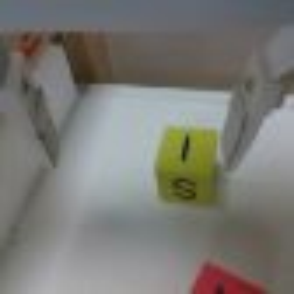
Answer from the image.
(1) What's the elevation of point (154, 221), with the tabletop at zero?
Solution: approx. 0 millimetres
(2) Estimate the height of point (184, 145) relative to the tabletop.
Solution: approx. 34 millimetres
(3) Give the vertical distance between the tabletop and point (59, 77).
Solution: approx. 35 millimetres
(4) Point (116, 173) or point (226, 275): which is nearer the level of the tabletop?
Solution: point (116, 173)
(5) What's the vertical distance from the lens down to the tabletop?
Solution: approx. 206 millimetres
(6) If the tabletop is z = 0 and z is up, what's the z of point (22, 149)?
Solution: approx. 31 millimetres
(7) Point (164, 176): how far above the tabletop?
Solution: approx. 29 millimetres
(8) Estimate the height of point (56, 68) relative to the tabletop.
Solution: approx. 43 millimetres
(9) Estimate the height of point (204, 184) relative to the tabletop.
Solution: approx. 25 millimetres
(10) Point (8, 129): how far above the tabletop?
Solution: approx. 53 millimetres
